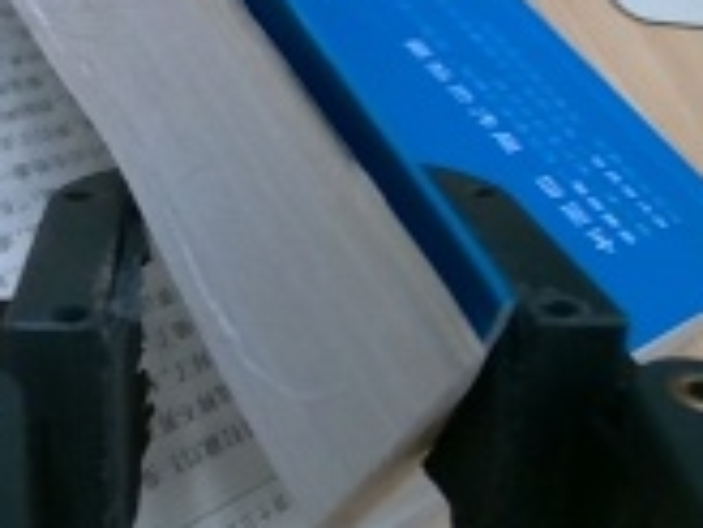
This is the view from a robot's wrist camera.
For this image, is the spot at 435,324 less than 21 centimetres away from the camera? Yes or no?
yes

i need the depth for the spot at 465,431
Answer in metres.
0.089 metres

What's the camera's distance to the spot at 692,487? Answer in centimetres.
6.6 centimetres

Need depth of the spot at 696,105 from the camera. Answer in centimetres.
26.9 centimetres

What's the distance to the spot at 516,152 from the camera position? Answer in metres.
0.176 metres

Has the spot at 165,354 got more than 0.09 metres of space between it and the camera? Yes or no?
yes

